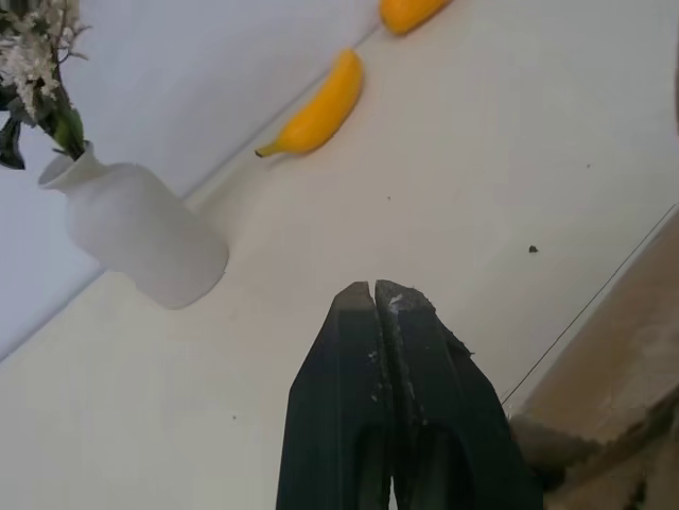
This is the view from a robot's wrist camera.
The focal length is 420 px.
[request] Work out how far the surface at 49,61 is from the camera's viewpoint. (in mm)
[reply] 233
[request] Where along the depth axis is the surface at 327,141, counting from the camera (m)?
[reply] 0.417
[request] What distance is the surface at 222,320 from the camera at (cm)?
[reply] 33.1
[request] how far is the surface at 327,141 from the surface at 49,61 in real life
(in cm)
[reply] 23.9
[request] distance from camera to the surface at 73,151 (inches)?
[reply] 11.3
